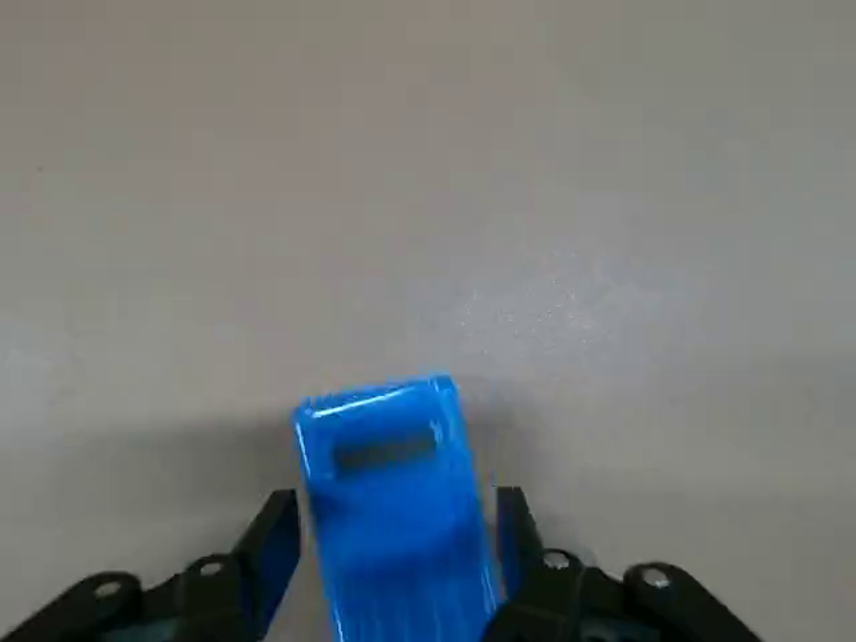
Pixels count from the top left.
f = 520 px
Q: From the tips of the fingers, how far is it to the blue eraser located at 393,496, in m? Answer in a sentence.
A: The blue eraser located at 393,496 sits 0.006 meters from the gripper's fingertips.
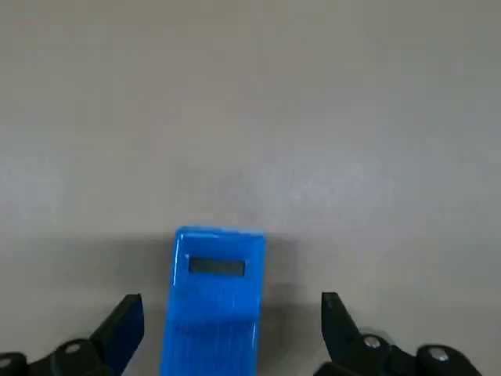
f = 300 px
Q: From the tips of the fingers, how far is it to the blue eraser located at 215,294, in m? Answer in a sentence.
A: The blue eraser located at 215,294 sits 0.011 meters from the gripper's fingertips.
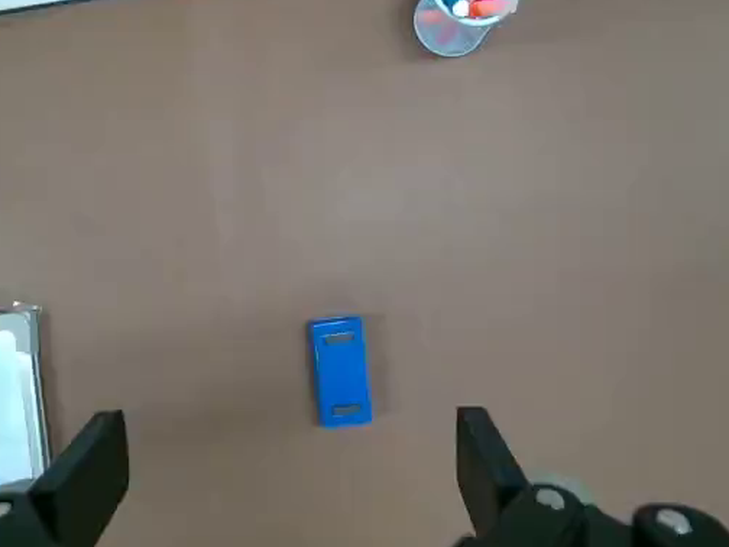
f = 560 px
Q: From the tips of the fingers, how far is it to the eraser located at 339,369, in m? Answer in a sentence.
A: The eraser located at 339,369 sits 0.426 meters from the gripper's fingertips.
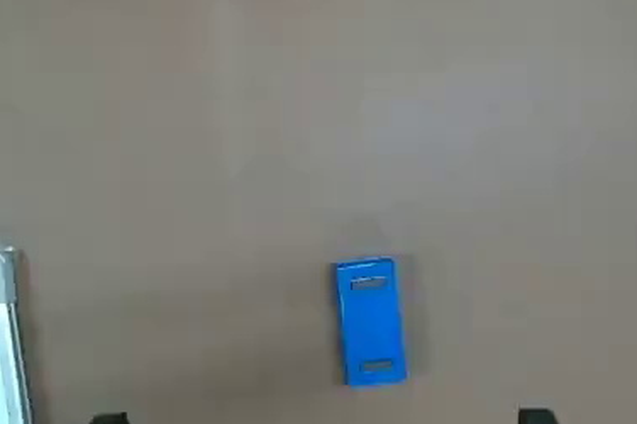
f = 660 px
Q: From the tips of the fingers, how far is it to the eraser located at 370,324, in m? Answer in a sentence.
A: The eraser located at 370,324 sits 0.421 meters from the gripper's fingertips.
